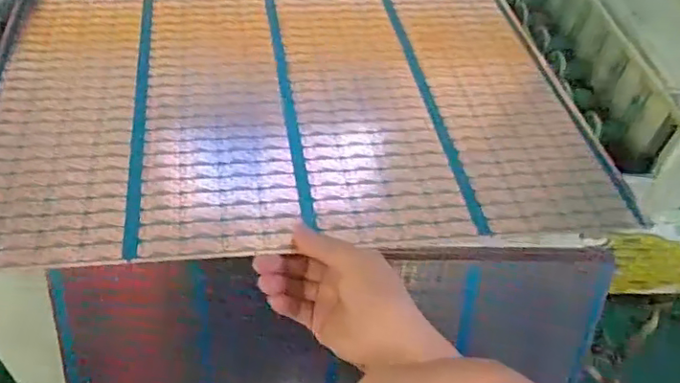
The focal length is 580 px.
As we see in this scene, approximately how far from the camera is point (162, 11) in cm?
69.0

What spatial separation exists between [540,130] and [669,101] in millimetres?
117

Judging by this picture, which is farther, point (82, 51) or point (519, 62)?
point (519, 62)

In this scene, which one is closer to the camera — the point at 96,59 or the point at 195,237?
the point at 195,237

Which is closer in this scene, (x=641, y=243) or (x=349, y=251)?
(x=349, y=251)

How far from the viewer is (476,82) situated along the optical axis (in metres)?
0.666

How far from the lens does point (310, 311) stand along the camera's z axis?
0.472m

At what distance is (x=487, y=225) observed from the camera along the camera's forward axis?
507 millimetres

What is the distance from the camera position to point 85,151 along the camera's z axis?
20.49 inches

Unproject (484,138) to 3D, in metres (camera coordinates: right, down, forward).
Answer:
(0.141, -0.052, 0.590)

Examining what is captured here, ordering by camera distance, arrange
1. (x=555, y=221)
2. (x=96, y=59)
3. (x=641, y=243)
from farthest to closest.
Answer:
(x=641, y=243) → (x=96, y=59) → (x=555, y=221)

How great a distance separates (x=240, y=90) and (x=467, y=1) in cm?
35.2

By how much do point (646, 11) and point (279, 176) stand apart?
0.510 meters

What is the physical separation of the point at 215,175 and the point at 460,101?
0.913 feet

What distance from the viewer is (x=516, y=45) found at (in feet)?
2.368

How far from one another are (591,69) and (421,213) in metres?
0.345

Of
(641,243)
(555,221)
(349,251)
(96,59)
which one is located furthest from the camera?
(641,243)

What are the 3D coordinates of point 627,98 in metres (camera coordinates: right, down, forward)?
(0.306, -0.099, 0.656)

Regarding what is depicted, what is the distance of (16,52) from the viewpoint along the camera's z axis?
61.8 cm

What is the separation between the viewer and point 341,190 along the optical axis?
1.698ft

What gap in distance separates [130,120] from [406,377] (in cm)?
41.4

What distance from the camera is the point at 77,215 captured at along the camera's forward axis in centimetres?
47.3

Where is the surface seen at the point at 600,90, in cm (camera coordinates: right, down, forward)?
(29.6, -11.5, 70.1)
